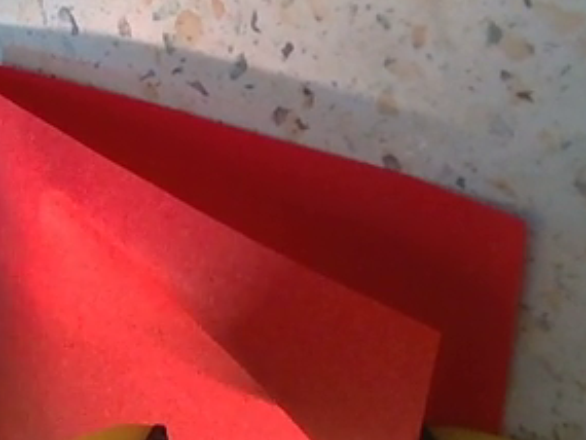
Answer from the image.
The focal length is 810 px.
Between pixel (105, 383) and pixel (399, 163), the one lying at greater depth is pixel (105, 383).
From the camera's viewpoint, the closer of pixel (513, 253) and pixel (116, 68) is pixel (513, 253).
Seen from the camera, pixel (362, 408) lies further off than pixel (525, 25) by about 0.8 inches.
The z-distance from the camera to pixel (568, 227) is 3.0 inches.
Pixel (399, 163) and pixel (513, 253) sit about 0.6 inches from each other.
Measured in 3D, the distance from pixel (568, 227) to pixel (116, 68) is 2.5 inches.
